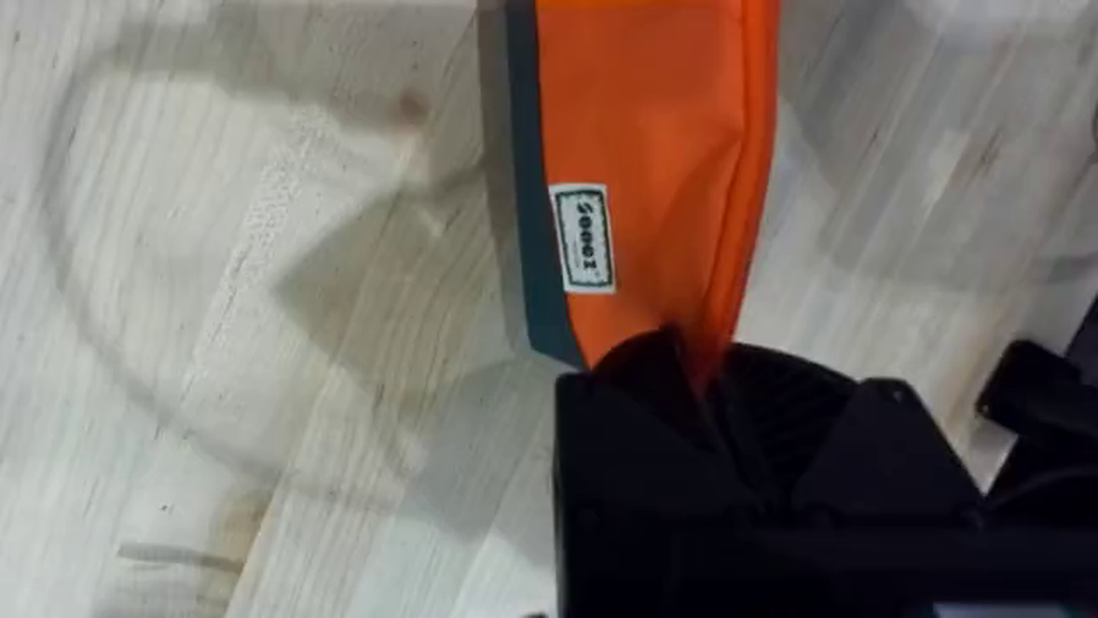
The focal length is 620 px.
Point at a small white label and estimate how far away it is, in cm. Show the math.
Pixel: (580, 212)
Edges: (577, 184), (588, 293)
Apparent size = sqrt((588 - 577)**2 + (293 - 184)**2) = 110 px
Real size ~ 3.6 cm
Distance from the camera = focal length * real size / apparent size = 620 * 3.6 / 110 = 20.3 cm
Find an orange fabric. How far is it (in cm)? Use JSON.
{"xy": [657, 78], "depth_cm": 16.8}
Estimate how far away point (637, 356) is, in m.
0.164
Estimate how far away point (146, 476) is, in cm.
23.8
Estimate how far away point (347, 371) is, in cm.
24.9
